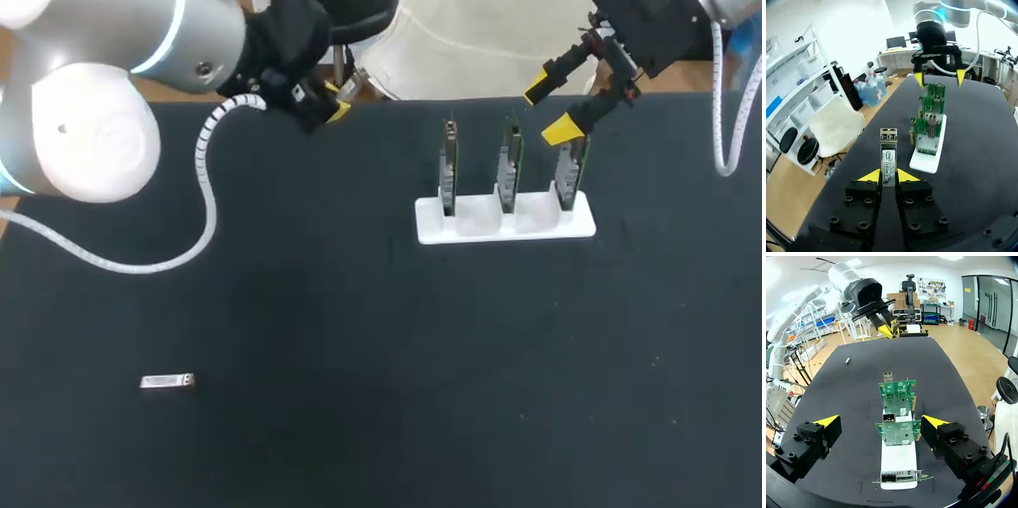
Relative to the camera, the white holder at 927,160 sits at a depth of 29.2 centimetres.
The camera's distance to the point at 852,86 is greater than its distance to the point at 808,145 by 94.7 centimetres.
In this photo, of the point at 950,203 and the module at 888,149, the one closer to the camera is the module at 888,149.
